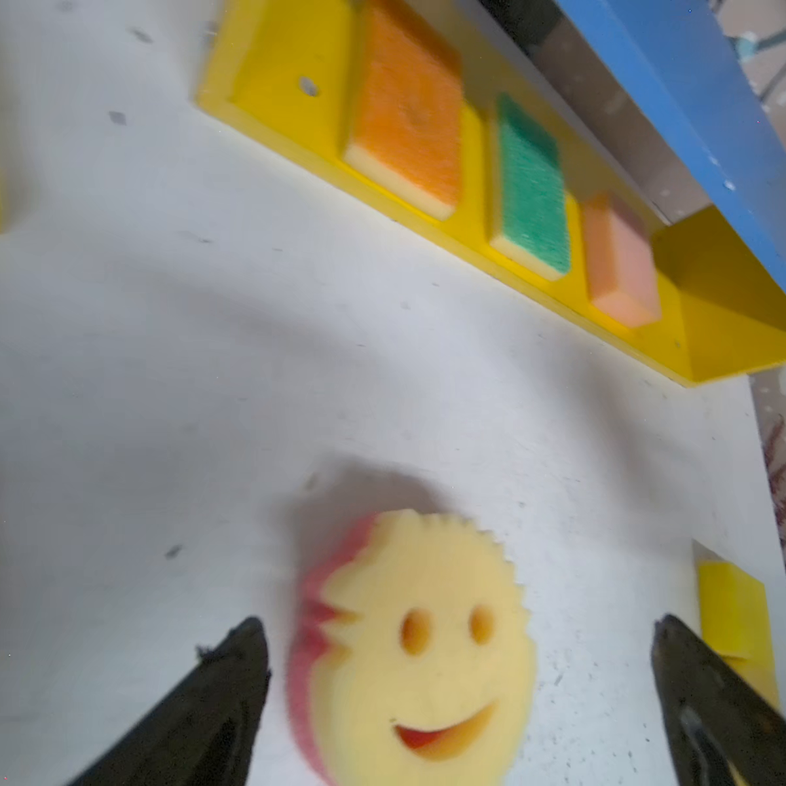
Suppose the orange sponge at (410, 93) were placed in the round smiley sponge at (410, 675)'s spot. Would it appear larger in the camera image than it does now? Yes.
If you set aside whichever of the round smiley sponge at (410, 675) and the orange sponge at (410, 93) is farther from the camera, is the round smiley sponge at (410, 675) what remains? Yes.
